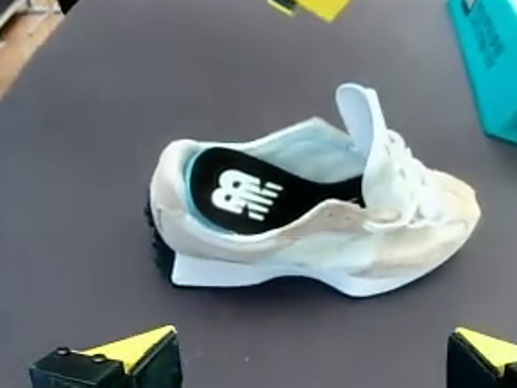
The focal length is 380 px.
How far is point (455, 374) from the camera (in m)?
0.10
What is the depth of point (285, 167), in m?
0.30
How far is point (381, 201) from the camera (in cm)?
25.4
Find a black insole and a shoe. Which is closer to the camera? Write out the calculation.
Black insole: at (240, 192), depth ≈ 27.0 cm
Shoe: at (371, 192), depth ≈ 23.7 cm
Depths: 23.7 < 27.0
Closer: shoe
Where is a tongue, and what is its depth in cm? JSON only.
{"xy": [358, 106], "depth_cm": 23.3}
